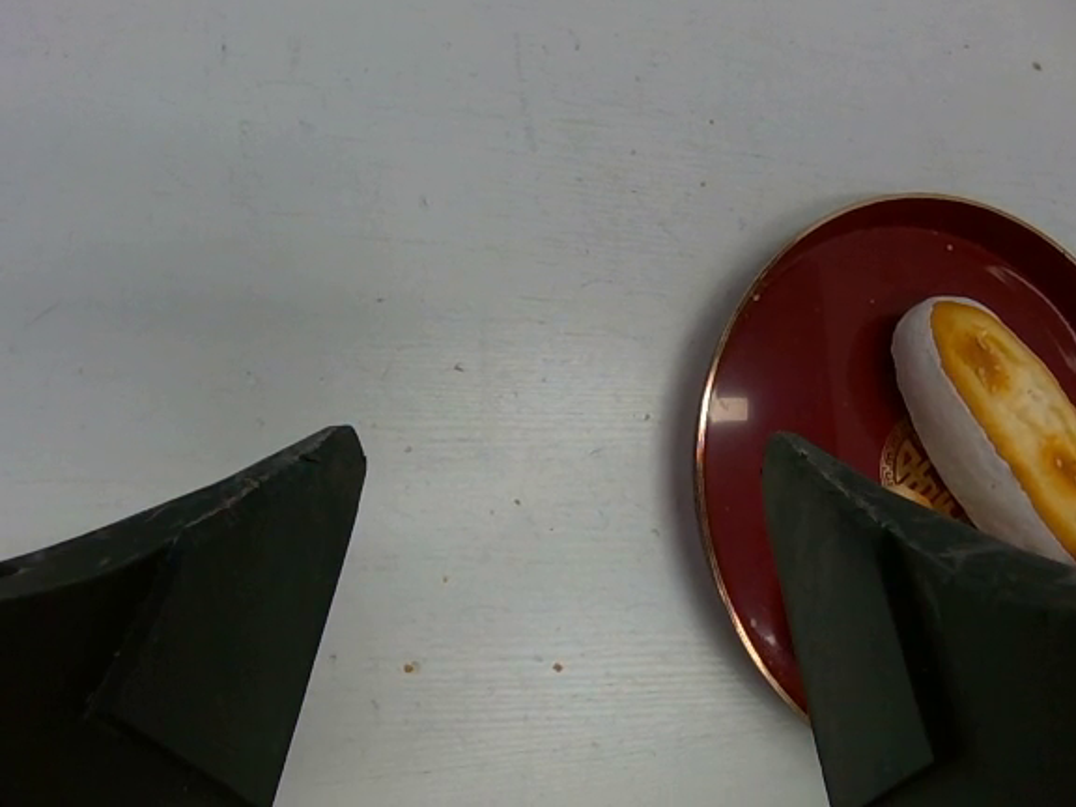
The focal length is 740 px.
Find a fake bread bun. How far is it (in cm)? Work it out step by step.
Position in the image: (1011, 447)
Edges: (944, 479), (1063, 395)
Apparent size = √((1063 - 944)² + (479 - 395)²) = 146 px
True size ≈ 7.3 cm
Distance from the camera = focal length · true size / apparent size = 740 · 7.3 / 146 = 37.0 cm
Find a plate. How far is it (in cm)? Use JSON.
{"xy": [804, 363], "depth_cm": 38.6}
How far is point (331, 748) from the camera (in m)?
0.30
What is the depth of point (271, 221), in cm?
33.0
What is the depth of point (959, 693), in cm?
7.1
